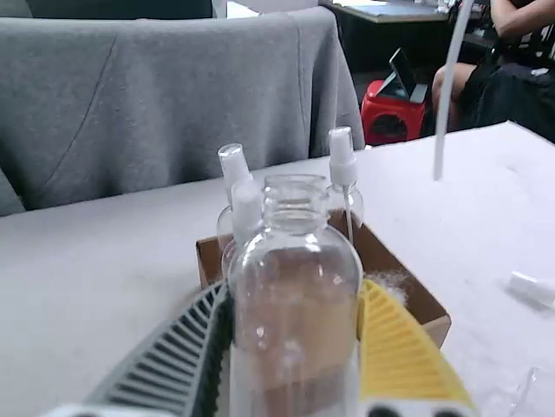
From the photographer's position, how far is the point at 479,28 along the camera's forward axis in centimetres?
160.8

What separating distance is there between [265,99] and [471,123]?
3.801 ft

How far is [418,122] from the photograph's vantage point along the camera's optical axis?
1.563 meters

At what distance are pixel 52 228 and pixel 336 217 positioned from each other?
1.067 ft

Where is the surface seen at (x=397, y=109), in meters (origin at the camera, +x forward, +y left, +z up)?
(1.584, -0.481, 0.406)

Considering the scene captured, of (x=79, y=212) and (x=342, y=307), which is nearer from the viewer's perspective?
(x=342, y=307)

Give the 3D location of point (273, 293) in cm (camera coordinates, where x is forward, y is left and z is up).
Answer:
(10.8, 0.1, -2.3)

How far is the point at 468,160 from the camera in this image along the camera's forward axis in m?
0.575

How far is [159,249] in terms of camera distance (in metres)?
0.421

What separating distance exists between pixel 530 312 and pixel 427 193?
19.5 centimetres

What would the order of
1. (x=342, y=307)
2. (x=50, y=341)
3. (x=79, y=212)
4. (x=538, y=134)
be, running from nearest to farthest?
(x=342, y=307) → (x=50, y=341) → (x=79, y=212) → (x=538, y=134)

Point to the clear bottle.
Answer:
(295,234)

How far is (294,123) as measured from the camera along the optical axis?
22.23 inches

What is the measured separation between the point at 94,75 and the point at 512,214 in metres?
0.502

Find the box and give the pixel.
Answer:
[408,304]

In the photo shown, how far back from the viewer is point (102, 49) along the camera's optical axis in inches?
16.10

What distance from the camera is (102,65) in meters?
0.418

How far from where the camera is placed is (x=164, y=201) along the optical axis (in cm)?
49.5
